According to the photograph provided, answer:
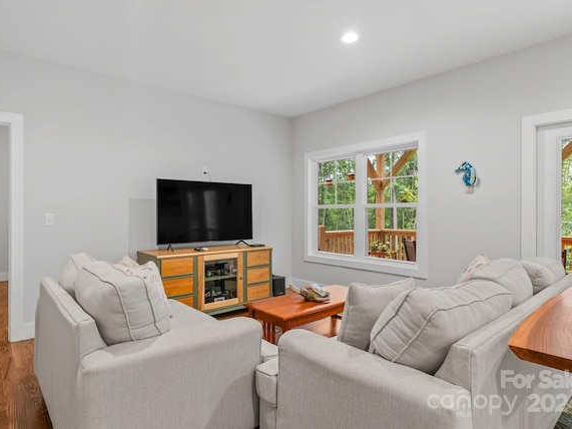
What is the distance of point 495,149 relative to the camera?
3394 millimetres

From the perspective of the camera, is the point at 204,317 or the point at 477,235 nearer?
the point at 204,317

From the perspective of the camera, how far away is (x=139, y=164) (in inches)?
159

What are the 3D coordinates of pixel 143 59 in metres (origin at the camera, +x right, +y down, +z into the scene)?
(-1.31, -1.43, 3.39)

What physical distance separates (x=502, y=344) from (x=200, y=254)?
3147 mm

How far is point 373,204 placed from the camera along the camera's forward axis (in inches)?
181

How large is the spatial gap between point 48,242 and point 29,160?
763 millimetres

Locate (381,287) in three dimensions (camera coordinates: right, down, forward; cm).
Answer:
(41, 31, 158)

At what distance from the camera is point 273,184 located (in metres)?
5.26

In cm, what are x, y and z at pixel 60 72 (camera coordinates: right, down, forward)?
(-216, -136, 351)

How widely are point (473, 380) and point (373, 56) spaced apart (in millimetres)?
2970

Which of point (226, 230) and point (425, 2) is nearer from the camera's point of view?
point (425, 2)

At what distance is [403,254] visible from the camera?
171 inches

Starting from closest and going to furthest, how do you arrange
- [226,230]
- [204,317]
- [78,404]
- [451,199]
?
[78,404] < [204,317] < [451,199] < [226,230]

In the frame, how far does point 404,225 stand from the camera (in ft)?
14.1

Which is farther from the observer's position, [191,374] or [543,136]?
[543,136]

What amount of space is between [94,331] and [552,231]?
11.4ft

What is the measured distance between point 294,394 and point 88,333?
0.85 meters

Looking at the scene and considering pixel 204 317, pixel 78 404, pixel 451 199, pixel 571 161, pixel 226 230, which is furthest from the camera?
pixel 226 230

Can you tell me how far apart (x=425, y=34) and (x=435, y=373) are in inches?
105

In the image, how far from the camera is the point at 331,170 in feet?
16.9

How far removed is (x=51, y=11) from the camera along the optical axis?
2.60 m

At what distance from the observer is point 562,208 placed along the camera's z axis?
312 cm
